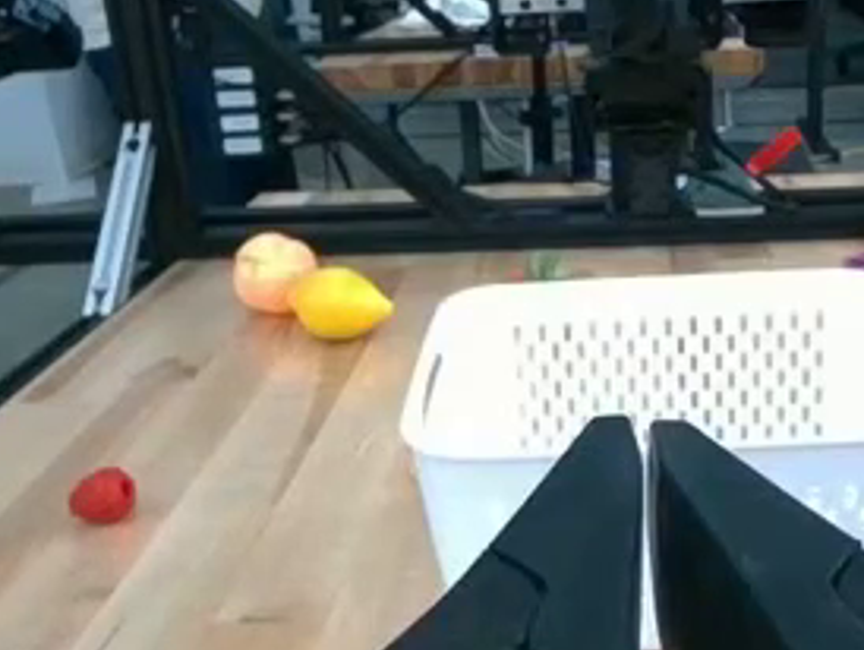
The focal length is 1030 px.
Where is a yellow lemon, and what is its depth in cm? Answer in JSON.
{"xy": [338, 304], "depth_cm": 60.9}
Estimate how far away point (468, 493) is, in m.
0.314
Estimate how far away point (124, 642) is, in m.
0.369
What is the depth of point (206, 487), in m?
0.469
